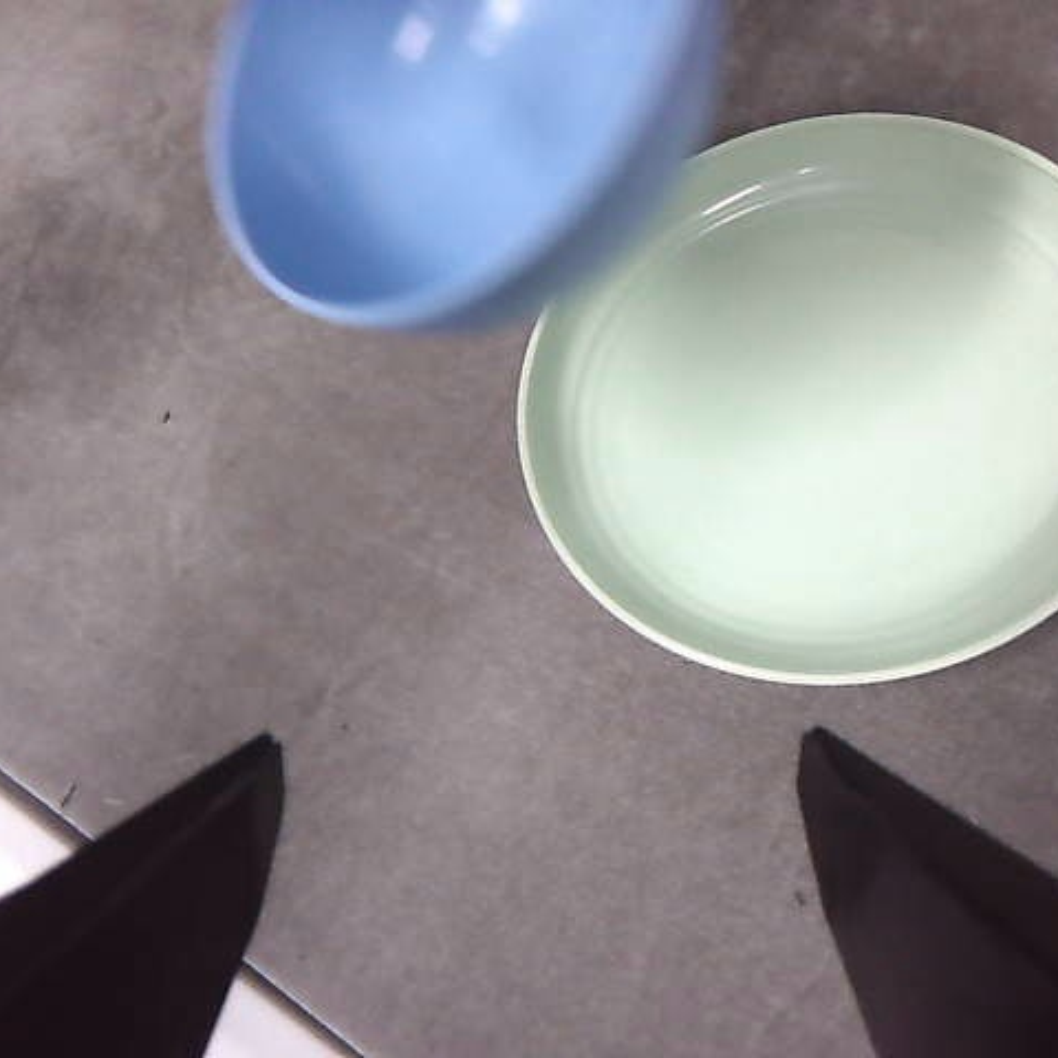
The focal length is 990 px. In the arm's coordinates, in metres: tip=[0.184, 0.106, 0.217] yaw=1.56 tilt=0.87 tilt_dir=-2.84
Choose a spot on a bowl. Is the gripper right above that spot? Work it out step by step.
Bowl: pixel (446, 144)
Spot straight below the gripper: (769, 898)
Offset right in the image: about -0.069 m
Offset up in the image: about 0.224 m
Image right, in the arm's axes = (cos(yaw), sin(yaw)) = (cos(1.56), sin(1.56)) = (0.011, 1.000)
Image up, in the arm's axes = (-sin(yaw), cos(yaw)) = (-1.000, 0.011)
Move = offset right * image right + offset up * image up = -0.069 * (0.011, 1.000) + 0.224 * (-1.000, 0.011) = (-0.225, -0.067) m
Goal = tip + move = (0.184, 0.106) + (-0.225, -0.067) = (-0.041, 0.039) m
Length of the move = sqrt((-0.225)^2 + (-0.067)^2) = 0.235 m
Lined up (within 0.02 m)? 0.235 >= 0.02, so no
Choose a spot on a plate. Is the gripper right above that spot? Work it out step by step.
Plate: pixel (854, 397)
Spot straight below the gripper: (769, 898)
Offset right in the image: about 0.044 m
Offset up in the image: about 0.155 m
Image right, in the arm's axes = (cos(yaw), sin(yaw)) = (cos(1.56), sin(1.56)) = (0.011, 1.000)
Image up, in the arm's axes = (-sin(yaw), cos(yaw)) = (-1.000, 0.011)
Move = offset right * image right + offset up * image up = 0.044 * (0.011, 1.000) + 0.155 * (-1.000, 0.011) = (-0.155, 0.046) m
Goal = tip + move = (0.184, 0.106) + (-0.155, 0.046) = (0.029, 0.152) m
Length of the move = sqrt((-0.155)^2 + 0.046^2) = 0.162 m
Lined up (within 0.02 m)? 0.162 >= 0.02, so no
